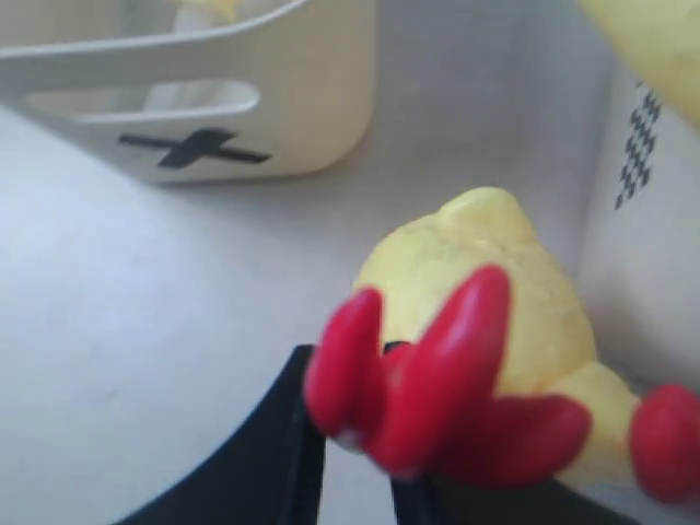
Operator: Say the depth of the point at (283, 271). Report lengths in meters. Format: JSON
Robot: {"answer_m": 0.275}
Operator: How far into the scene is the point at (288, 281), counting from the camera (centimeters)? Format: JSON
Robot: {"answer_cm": 27.3}
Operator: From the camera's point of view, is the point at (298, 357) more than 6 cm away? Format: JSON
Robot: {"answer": true}
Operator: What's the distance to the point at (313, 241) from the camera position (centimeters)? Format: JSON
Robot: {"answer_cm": 27.8}
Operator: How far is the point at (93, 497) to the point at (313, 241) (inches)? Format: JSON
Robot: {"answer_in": 6.2}
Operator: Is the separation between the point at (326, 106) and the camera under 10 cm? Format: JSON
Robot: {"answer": false}
